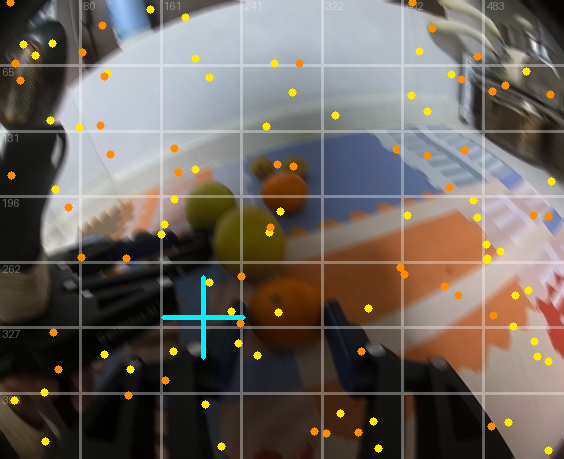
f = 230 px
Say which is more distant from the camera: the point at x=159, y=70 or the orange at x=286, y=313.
point at x=159, y=70
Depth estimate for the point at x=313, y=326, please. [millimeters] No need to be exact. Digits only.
106
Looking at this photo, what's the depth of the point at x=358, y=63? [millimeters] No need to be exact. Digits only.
275
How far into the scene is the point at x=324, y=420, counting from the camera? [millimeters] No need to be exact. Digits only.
82
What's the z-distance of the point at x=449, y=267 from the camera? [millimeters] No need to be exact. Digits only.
129
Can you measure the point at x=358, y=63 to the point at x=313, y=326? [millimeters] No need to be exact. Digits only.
373
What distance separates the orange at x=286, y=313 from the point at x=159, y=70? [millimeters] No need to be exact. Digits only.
342
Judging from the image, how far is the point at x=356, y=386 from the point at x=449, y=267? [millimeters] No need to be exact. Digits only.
123
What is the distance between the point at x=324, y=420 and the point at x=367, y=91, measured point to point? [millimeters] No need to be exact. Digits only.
419
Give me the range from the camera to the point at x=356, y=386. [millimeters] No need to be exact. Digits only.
59
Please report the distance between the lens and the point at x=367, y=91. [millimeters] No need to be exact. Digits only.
310
